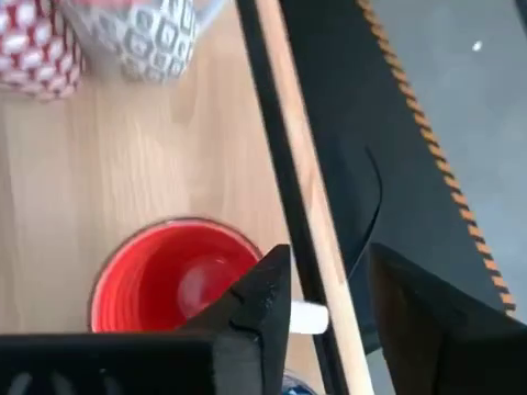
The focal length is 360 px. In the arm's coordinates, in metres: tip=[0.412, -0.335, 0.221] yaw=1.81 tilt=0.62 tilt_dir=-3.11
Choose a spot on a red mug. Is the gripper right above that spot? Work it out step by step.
Red mug: at (183, 259)
Going straight down, the gripper lands at: (279, 276)
Offset right in the image ~ -0.069 m
Offset up in the image ~ 0.011 m
Image right, in the arm's axes = (cos(yaw), sin(yaw)) = (cos(1.81), sin(1.81)) = (-0.237, 0.972)
Image up, in the arm's axes = (-sin(yaw), cos(yaw)) = (-0.972, -0.237)
Move = offset right * image right + offset up * image up = -0.069 * (-0.237, 0.972) + 0.011 * (-0.972, -0.237) = (0.006, -0.070) m
Goal = tip + move = (0.412, -0.335) + (0.006, -0.070) = (0.418, -0.405) m
Length of the move = sqrt(0.006**2 + (-0.070)**2) = 0.070 m
Lined up (within 0.02 m)? 0.070 >= 0.02, so no
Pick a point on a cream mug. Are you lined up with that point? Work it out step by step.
Cream mug: at (136, 34)
Going straight down, the gripper lands at: (279, 276)
Offset right in the image ~ -0.102 m
Offset up in the image ~ 0.147 m
Image right, in the arm's axes = (cos(yaw), sin(yaw)) = (cos(1.81), sin(1.81)) = (-0.237, 0.972)
Image up, in the arm's axes = (-sin(yaw), cos(yaw)) = (-0.972, -0.237)
Move = offset right * image right + offset up * image up = -0.102 * (-0.237, 0.972) + 0.147 * (-0.972, -0.237) = (-0.119, -0.134) m
Goal = tip + move = (0.412, -0.335) + (-0.119, -0.134) = (0.293, -0.469) m
Length of the move = sqrt((-0.119)**2 + (-0.134)**2) = 0.179 m
Lined up (within 0.02 m)? 0.179 >= 0.02, so no
